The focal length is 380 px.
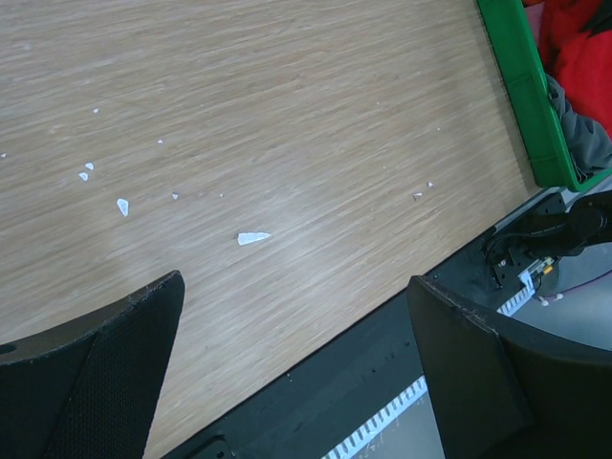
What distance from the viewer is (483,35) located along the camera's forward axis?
22.24 inches

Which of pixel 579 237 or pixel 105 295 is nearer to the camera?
pixel 105 295

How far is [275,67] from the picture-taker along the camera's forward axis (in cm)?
41.5

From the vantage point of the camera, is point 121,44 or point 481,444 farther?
point 121,44

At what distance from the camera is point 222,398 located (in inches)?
14.53

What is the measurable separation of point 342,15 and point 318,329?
0.377 metres

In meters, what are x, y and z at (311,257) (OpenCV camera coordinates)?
(0.005, 0.029, 0.419)

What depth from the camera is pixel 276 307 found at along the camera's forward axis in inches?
15.69

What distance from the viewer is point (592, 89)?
21.46 inches

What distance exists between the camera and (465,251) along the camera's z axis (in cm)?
51.8

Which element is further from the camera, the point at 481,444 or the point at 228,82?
the point at 228,82

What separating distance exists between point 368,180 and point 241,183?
159 millimetres

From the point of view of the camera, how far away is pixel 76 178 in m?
0.327

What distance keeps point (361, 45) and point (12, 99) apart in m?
0.372

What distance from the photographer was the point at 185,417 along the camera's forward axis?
0.353 meters

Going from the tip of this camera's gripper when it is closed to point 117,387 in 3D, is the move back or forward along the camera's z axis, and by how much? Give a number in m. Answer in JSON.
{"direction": "back", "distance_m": 0.057}

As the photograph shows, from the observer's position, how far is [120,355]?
0.307 ft

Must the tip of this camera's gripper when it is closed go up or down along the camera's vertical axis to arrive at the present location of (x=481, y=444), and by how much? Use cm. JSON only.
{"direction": "down", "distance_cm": 3.3}

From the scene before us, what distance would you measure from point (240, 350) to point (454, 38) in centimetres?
51.3

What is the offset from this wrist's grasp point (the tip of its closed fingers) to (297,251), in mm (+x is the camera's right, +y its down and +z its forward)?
(-7, 4, 263)

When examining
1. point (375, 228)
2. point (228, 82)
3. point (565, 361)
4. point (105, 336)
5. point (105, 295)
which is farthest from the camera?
point (375, 228)

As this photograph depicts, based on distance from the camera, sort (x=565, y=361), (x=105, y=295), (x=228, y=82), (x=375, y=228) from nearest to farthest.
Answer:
(x=565, y=361), (x=105, y=295), (x=228, y=82), (x=375, y=228)

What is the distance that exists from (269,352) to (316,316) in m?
0.066

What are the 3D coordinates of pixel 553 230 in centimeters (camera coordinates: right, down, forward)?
(33.2, -0.1, 50.2)

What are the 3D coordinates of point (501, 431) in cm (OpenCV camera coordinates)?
(4.2, 4.4, 8.1)

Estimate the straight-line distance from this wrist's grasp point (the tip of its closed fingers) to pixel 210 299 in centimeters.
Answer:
24.4

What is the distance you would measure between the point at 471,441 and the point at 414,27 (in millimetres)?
538
